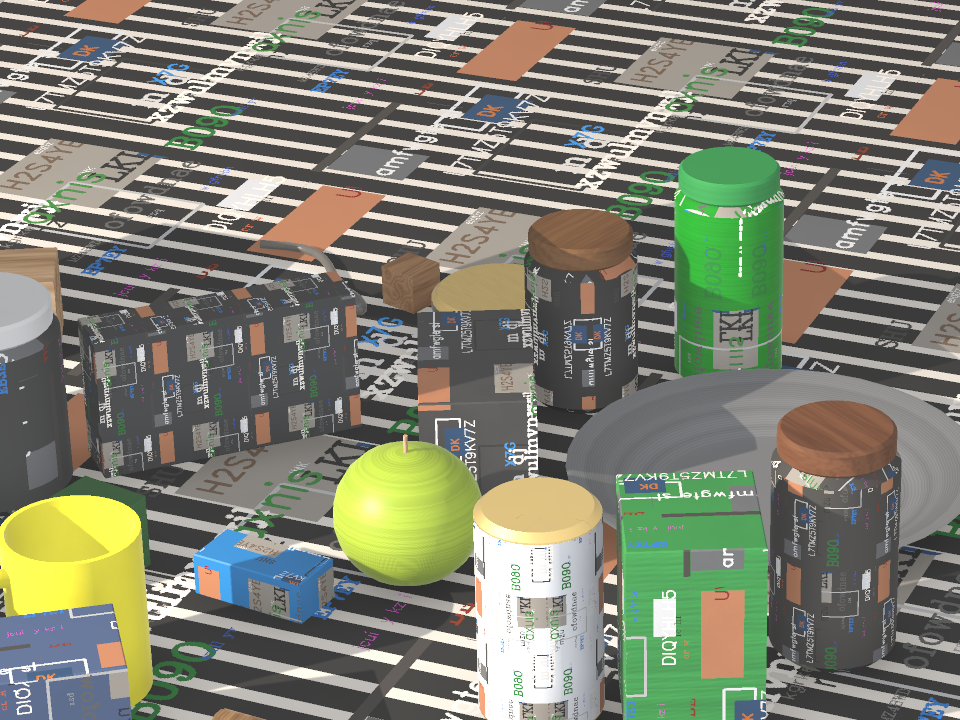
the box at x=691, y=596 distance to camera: 5.7ft
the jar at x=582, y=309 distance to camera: 6.8ft
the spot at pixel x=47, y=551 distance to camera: 6.1ft
